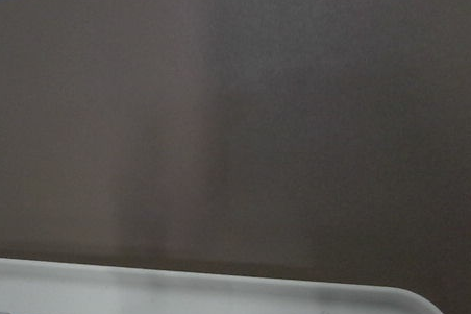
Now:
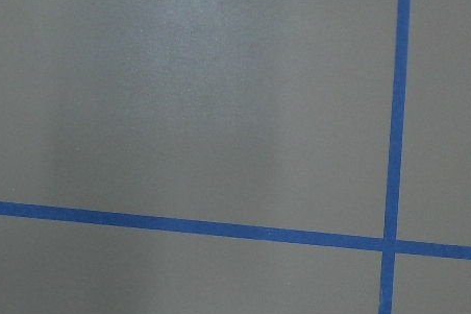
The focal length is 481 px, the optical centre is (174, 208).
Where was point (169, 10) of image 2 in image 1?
out of view
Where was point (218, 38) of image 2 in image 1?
out of view
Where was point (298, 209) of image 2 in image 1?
out of view
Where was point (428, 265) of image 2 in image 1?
out of view
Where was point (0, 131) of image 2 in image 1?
out of view
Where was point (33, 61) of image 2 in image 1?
out of view
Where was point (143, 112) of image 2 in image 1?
out of view
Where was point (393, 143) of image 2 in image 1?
out of view
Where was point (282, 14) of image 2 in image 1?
out of view
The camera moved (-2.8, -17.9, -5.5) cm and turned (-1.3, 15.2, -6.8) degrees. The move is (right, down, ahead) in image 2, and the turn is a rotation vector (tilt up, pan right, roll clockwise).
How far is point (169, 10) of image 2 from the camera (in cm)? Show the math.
Same point in image 1: out of view, so can't triangulate
Depth ~ 37.4 cm
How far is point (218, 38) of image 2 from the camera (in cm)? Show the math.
Same point in image 1: out of view, so can't triangulate
Depth ~ 37.4 cm
